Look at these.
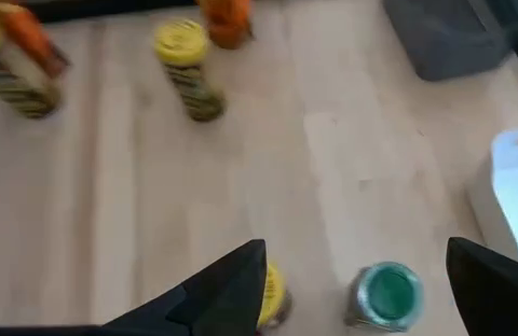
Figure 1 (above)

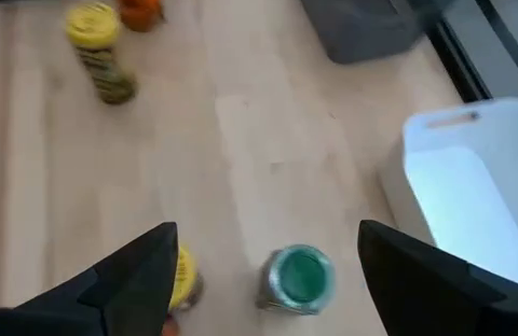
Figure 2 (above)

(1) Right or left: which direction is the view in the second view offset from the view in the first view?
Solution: Right.
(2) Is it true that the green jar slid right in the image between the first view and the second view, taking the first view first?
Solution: No.
